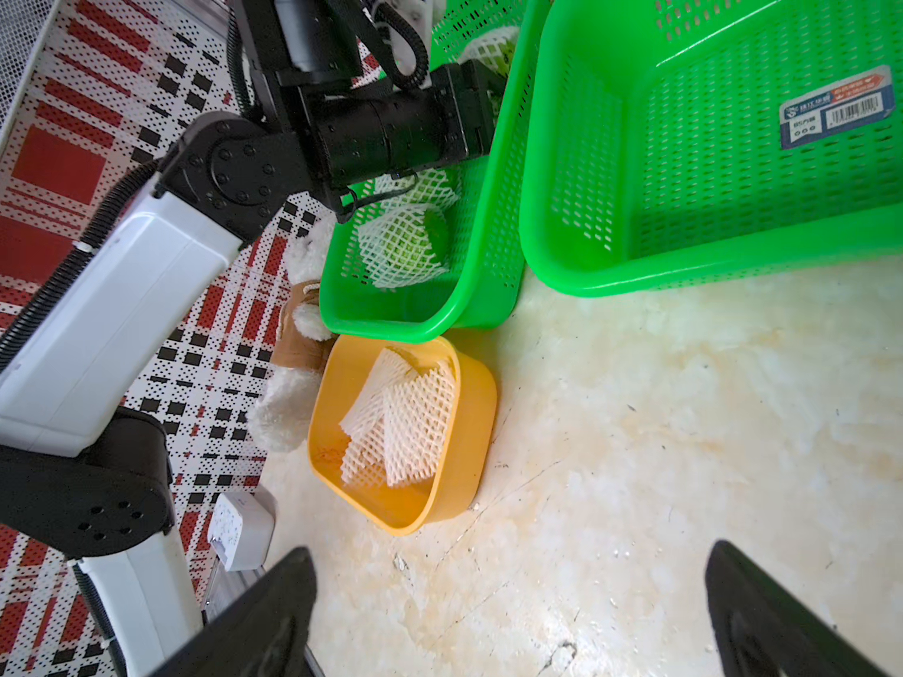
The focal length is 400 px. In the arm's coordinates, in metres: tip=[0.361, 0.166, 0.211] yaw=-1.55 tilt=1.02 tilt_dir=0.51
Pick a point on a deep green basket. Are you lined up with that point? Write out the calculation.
Deep green basket: pixel (669, 195)
Where the gripper would land if it went straight down: (709, 544)
Offset right in the picture: about 0.017 m, after correcting for the viewing angle (in raw pixels, the point is left of the landing spot)
Offset up in the picture: about 0.232 m
Picture right, in the arm's axes = (cos(yaw), sin(yaw)) = (cos(-1.55), sin(-1.55)) = (0.021, -1.000)
Picture up, in the arm's axes = (-sin(yaw), cos(yaw)) = (1.000, 0.021)
Move = offset right * picture right + offset up * picture up = 0.017 * (0.021, -1.000) + 0.232 * (1.000, 0.021) = (0.232, -0.012) m
New position = tip + move = (0.361, 0.166) + (0.232, -0.012) = (0.593, 0.154) m
Distance to move = sqrt(0.232^2 + (-0.012)^2) = 0.232 m
Lined up (within 0.02 m)? 0.232 >= 0.02, so no
